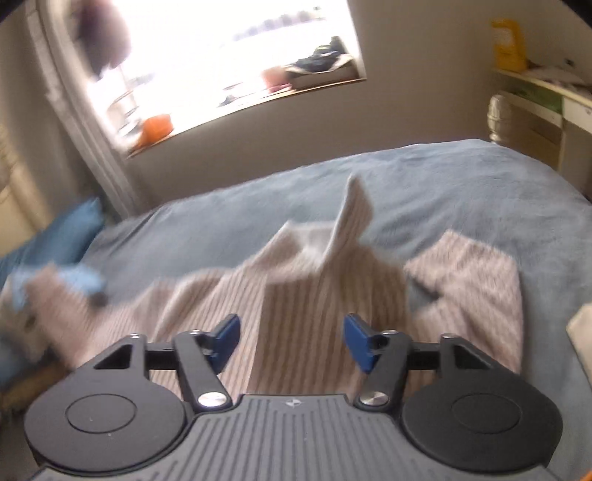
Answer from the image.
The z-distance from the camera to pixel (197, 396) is 6.1 cm.
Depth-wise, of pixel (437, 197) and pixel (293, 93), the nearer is pixel (437, 197).
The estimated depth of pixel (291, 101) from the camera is 123.0 cm.
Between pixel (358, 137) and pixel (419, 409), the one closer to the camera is pixel (419, 409).
